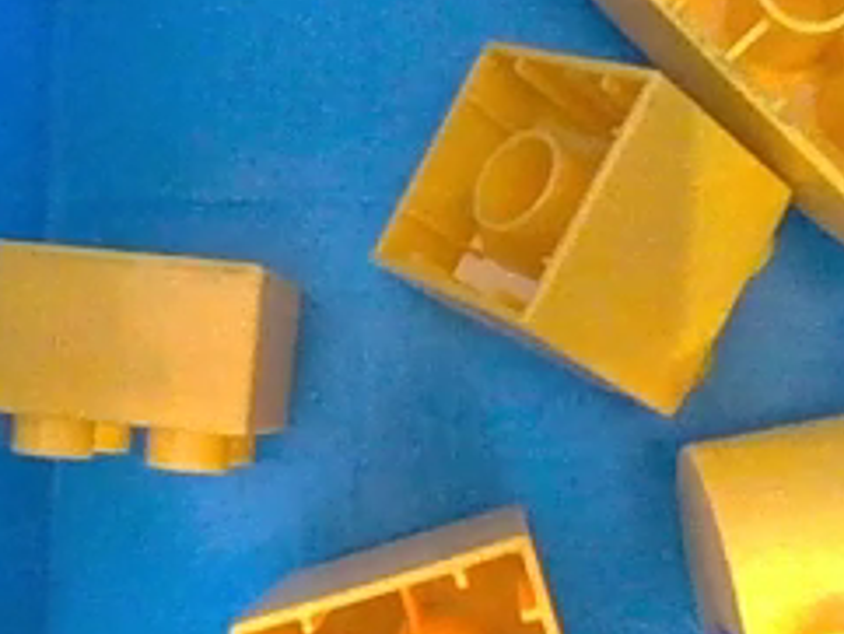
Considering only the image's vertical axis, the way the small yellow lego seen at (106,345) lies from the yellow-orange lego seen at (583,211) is down.
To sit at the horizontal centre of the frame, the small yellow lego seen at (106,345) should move right.
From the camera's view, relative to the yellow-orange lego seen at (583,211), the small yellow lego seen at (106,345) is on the left.
